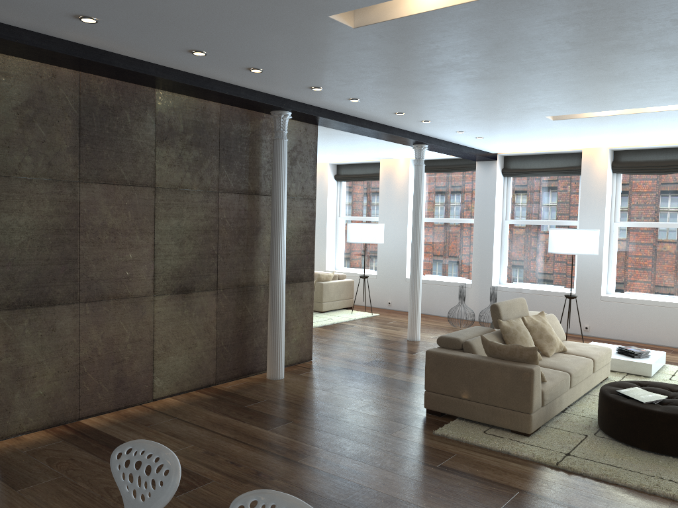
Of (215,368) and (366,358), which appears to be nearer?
(215,368)

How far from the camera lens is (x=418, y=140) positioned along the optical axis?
820cm

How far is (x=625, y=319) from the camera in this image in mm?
9125

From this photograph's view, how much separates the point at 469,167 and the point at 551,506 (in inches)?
315

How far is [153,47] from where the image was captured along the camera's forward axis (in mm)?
4379

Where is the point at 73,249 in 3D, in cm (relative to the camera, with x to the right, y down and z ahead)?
(-218, -4, 483)

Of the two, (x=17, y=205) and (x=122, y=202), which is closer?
(x=17, y=205)

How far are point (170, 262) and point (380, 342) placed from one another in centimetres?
389

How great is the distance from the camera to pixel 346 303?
11582mm

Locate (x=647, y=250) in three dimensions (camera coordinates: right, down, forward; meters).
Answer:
(4.84, -0.06, 9.21)

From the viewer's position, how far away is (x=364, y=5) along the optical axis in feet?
11.2

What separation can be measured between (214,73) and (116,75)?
2.63 feet

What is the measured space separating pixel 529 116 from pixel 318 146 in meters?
4.07

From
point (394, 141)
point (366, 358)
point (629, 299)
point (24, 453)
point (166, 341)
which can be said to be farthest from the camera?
point (629, 299)

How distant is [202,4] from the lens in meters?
3.47

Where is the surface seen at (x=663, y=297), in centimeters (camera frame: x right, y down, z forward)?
(501, 67, 908)

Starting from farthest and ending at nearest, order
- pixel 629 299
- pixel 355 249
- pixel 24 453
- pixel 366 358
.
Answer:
pixel 355 249
pixel 629 299
pixel 366 358
pixel 24 453

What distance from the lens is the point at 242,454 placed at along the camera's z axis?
4.34 m

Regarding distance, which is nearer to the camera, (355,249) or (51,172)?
(51,172)

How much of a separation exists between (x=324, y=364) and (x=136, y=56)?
410 centimetres

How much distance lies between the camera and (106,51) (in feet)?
14.8

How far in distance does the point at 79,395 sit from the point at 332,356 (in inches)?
133

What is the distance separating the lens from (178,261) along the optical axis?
5.65 m
